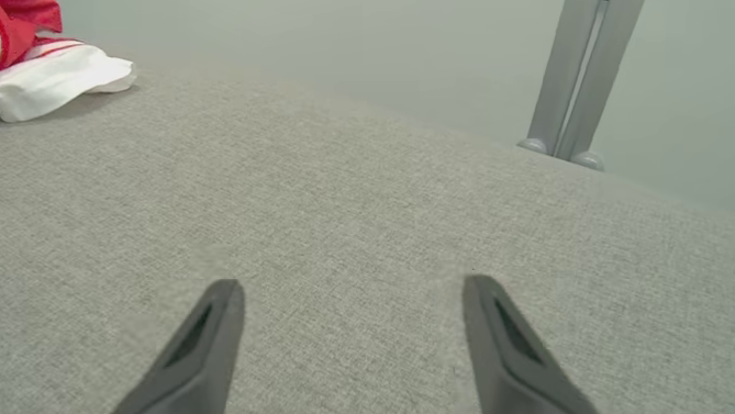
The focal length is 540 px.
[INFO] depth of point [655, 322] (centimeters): 22.4
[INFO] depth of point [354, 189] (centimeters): 29.4
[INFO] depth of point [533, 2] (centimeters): 62.6
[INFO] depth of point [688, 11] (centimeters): 56.2
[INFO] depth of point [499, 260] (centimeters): 25.0
